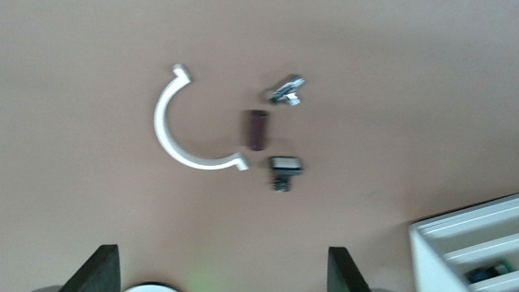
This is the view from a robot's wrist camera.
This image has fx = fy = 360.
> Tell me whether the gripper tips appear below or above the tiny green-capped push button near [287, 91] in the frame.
Below
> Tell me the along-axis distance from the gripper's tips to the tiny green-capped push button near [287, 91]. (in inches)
15.5 inches
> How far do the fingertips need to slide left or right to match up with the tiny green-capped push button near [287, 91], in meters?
Right: 0.073 meters
